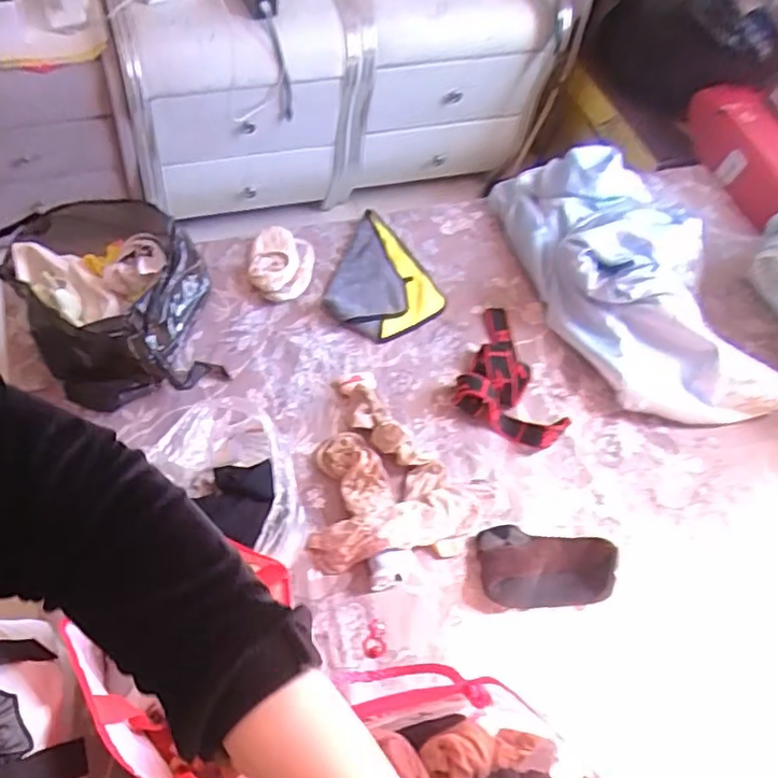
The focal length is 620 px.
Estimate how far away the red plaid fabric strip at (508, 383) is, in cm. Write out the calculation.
Endpoints: (484, 311), (558, 437)
Physical size ~ 24.2 cm
Size in pixels = sqrt((558 - 484)**2 + (437 - 311)**2) = 146 px
Distance from the camera = focal length * physical size / size in pixels = 620 * 24.2 / 146 = 102.8 cm
